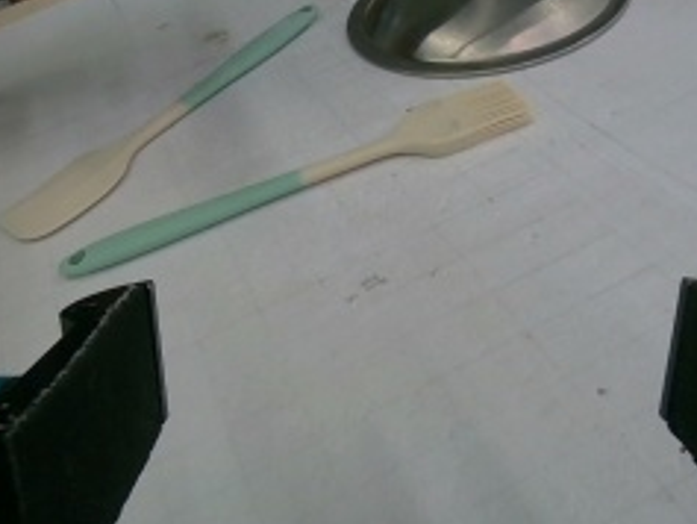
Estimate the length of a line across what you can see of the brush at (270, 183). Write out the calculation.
Actual size ≈ 18.7 cm
Opposite edges: (96, 241), (520, 101)
Size in pixels = sqrt((520 - 96)^2 + (241 - 101)^2) = 447 px
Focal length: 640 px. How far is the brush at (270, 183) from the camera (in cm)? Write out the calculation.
Depth = focal length * actual size / size in pixels = 640 * 18.7 / 447 = 26.8 cm
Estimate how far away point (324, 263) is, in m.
0.236
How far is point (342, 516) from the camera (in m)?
0.171
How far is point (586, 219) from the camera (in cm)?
22.2
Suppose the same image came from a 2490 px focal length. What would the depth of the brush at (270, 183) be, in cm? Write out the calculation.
Depth = focal length * actual size / size in pixels = 2490 * 18.7 / 447 = 104.2 cm
